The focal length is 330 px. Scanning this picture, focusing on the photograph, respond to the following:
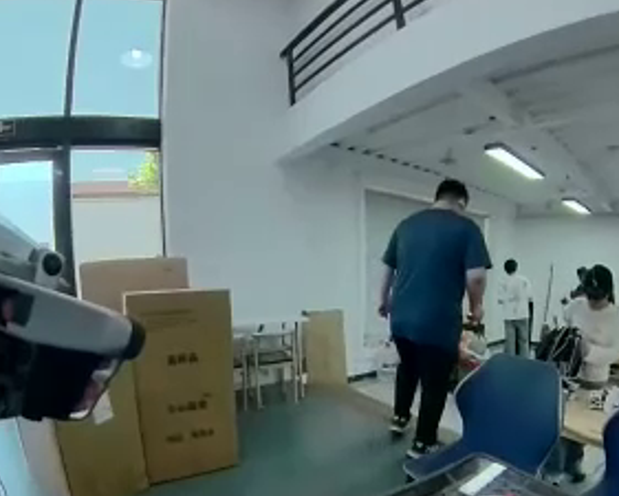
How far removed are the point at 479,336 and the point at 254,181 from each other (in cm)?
455.3

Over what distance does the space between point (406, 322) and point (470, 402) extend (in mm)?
684

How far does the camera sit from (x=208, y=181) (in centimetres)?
330.7

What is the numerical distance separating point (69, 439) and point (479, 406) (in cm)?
174.2

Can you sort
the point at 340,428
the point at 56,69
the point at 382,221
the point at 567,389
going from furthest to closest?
the point at 382,221, the point at 56,69, the point at 340,428, the point at 567,389

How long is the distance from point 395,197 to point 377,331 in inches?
73.66

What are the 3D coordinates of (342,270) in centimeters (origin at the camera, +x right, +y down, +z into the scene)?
(40.3, 25.8, 410.9)

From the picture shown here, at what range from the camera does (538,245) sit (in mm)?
5737

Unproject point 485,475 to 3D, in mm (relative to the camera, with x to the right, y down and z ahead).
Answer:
(464, 529, 662)

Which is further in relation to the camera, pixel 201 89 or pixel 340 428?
pixel 201 89

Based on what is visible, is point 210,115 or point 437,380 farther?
point 210,115

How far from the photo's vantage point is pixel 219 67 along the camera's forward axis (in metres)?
3.471

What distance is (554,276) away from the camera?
214.45 inches

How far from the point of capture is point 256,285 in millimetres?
3468

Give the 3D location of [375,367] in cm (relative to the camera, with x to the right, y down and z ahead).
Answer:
(92.2, 155.6, 427.6)

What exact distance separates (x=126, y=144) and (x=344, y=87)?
6.825ft

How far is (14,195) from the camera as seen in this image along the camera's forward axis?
2527 millimetres

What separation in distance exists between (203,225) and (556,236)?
5818mm

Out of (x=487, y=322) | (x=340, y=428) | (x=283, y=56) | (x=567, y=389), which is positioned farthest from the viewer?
(x=487, y=322)

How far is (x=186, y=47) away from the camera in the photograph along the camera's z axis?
3.328 m

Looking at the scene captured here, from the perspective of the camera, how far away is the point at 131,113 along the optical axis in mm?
3157

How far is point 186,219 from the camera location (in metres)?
3.160

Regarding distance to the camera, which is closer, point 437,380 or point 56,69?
point 437,380
